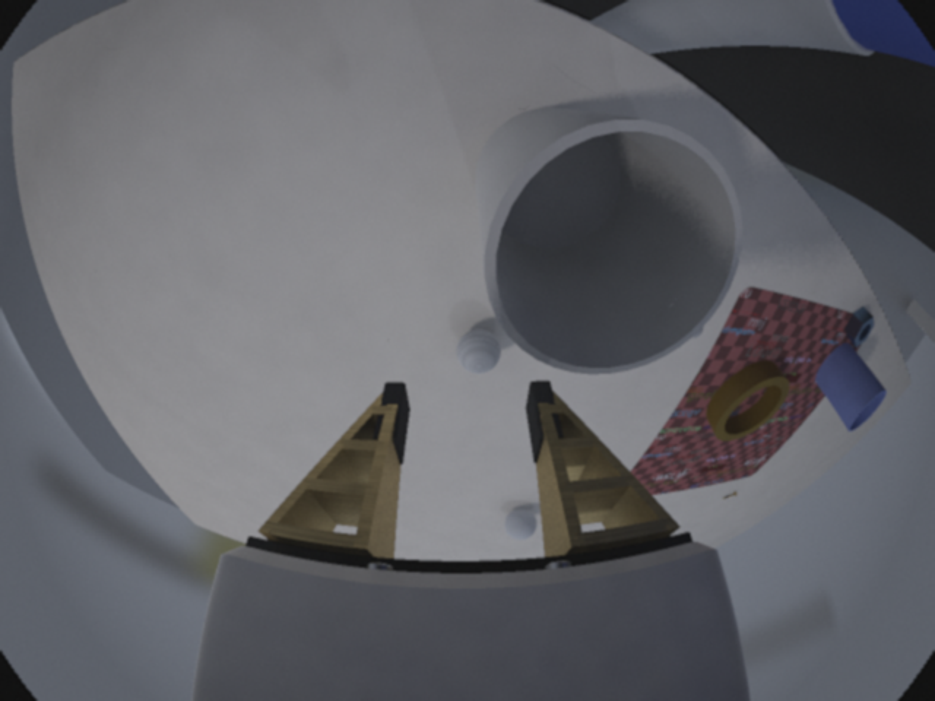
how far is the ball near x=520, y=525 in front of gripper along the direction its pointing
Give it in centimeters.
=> about 7.9 cm
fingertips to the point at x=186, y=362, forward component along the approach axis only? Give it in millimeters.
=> about 109 mm
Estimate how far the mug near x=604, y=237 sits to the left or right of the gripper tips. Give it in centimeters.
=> right by 7.5 cm
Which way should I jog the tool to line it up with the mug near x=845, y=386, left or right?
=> right
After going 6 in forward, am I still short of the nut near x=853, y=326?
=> no
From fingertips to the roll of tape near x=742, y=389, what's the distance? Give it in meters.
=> about 0.289 m
